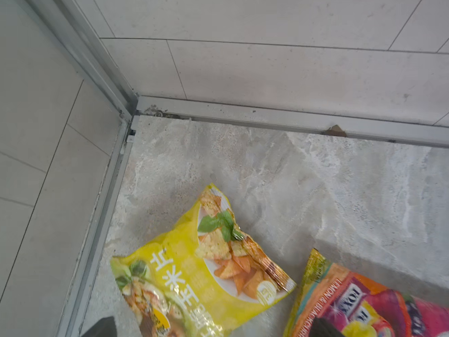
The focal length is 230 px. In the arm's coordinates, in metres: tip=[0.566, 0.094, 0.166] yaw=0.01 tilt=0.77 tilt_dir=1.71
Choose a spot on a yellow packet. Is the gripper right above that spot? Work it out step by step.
Yellow packet: pixel (201, 279)
Where the gripper would land: (229, 295)
Error right in the picture ~ -0.023 m
Error up in the picture ~ 0.013 m
Picture right, in the arm's axes = (cos(yaw), sin(yaw)) = (cos(0.01), sin(0.01)) = (1.000, 0.010)
Picture up, in the arm's axes = (-sin(yaw), cos(yaw)) = (-0.010, 1.000)
Move = error right * picture right + error up * picture up = -0.023 * (1.000, 0.010) + 0.013 * (-0.010, 1.000) = (-0.023, 0.013) m
New position = tip + move = (0.566, 0.094) + (-0.023, 0.013) = (0.543, 0.107) m
Length of the move = sqrt((-0.023)**2 + 0.013**2) = 0.026 m
Lined up (within 0.02 m)? 0.026 >= 0.02, so no
